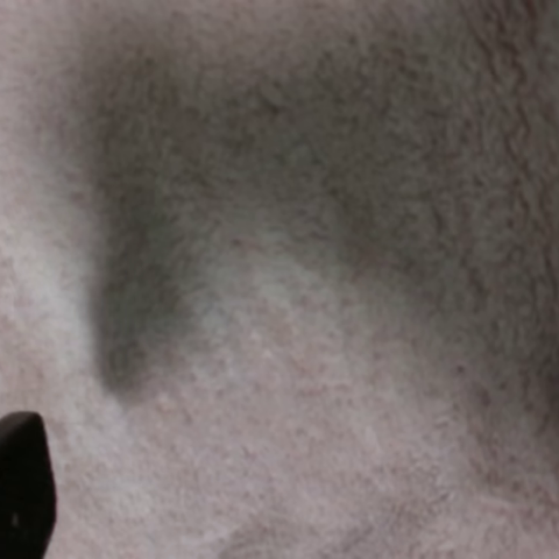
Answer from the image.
Distance of the towel at (266, 243) from the gripper fingertips?
1) 40 millimeters
2) 25 millimeters
3) 64 millimeters
1
